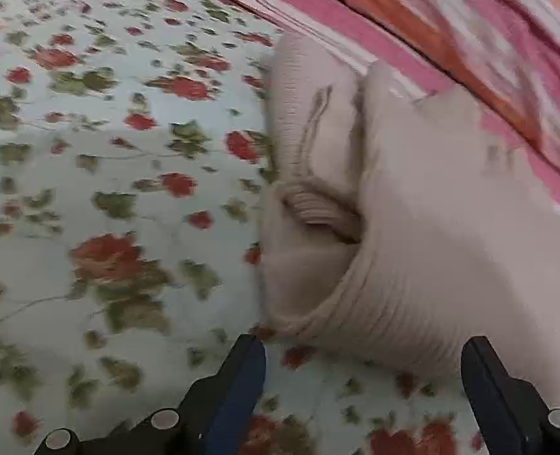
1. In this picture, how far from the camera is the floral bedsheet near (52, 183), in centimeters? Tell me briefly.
Around 12.3 cm.
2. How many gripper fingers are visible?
Two gripper fingers are visible.
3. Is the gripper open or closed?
The gripper is open.
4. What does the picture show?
A folded, pale pinkish-beige cloth lies on a light fabric with red flowers and green leaves, with dark gripper fingers at the bottom edge and pink patterned fabric at the top.
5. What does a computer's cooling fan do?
It moves air through the computer to keep its parts from overheating.
